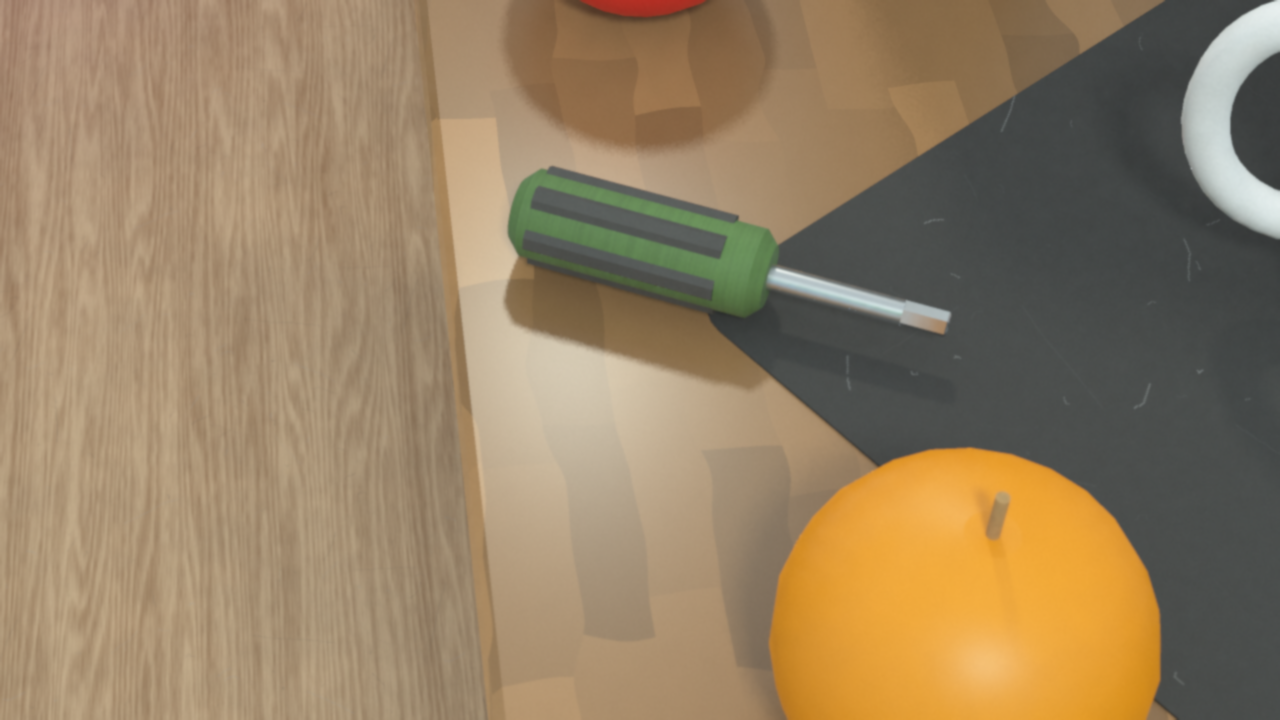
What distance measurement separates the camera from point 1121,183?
1.688 ft

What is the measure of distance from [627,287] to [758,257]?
0.104 feet

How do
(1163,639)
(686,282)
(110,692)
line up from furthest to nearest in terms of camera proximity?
(110,692) → (686,282) → (1163,639)

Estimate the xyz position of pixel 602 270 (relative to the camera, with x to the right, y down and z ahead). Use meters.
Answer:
(-0.008, -0.019, 0.473)

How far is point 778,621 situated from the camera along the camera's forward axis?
0.383 meters

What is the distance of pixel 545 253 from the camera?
475mm

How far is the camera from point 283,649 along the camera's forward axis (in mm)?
1193

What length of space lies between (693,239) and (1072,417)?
9.0cm

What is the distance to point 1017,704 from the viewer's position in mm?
357

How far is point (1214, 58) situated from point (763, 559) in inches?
5.48

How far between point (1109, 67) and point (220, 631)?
2.544 feet

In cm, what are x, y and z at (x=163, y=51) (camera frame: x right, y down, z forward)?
(-33.0, -21.4, 151.0)

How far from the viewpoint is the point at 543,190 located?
47.3 centimetres

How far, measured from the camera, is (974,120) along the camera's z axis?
0.528 m

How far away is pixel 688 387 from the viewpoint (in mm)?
468

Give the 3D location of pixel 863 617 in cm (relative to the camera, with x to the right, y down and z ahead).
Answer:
(3.7, 4.3, 36.4)

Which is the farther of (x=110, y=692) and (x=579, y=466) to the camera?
(x=110, y=692)

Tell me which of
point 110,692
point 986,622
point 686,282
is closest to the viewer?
point 986,622

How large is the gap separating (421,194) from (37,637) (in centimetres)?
39.9

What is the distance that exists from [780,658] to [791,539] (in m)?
0.064

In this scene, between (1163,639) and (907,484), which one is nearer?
(907,484)

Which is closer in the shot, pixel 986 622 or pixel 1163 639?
pixel 986 622

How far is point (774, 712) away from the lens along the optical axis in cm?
41.5
